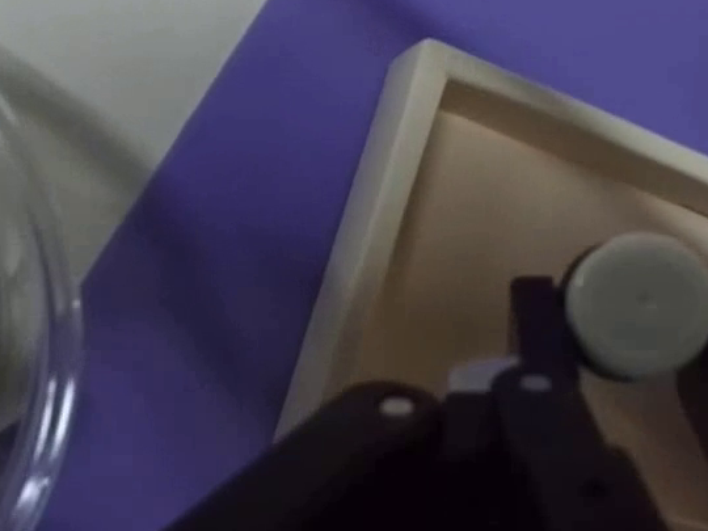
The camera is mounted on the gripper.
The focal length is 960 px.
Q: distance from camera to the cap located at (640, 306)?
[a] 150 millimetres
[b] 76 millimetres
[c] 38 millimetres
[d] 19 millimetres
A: a
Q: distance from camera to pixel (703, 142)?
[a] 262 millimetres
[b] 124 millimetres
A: a
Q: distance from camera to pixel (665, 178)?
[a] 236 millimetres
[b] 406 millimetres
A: a
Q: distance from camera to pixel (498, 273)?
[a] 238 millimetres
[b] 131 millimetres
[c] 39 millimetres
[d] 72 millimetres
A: a
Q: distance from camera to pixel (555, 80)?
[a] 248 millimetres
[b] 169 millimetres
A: a
